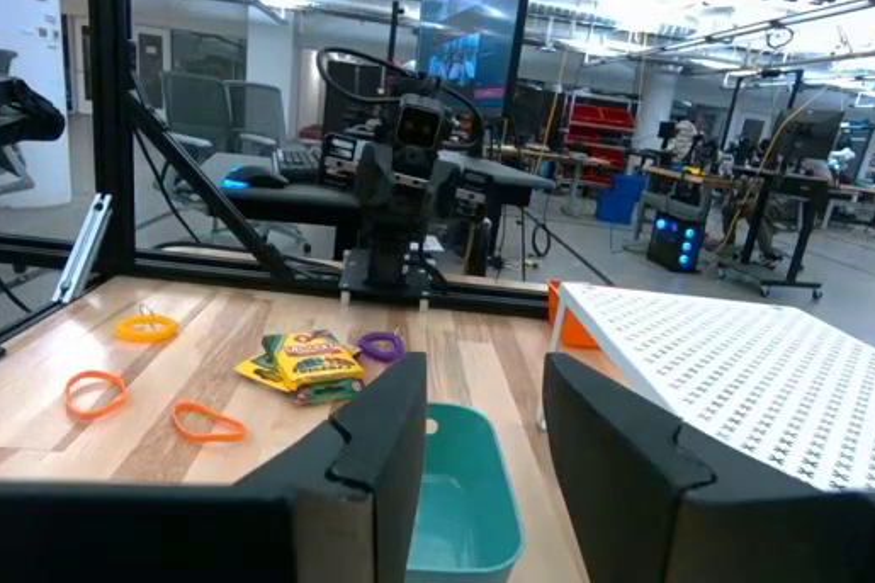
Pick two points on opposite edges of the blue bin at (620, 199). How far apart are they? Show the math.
Real size ≈ 46.6 cm
Edges: (610, 222), (628, 176)
Size in the image = √((628 − 610)² + (222 − 176)²) = 49 px
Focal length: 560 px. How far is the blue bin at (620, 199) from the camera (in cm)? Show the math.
Depth = focal length × real size ÷ size in the image = 560 × 46.6 ÷ 49 = 532.6 cm
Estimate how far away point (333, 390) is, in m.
0.51
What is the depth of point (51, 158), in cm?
329.5
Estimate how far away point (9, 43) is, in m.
3.08
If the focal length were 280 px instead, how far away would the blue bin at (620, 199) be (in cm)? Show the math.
Depth = focal length × real size ÷ size in the image = 280 × 46.6 ÷ 49 = 266.3 cm
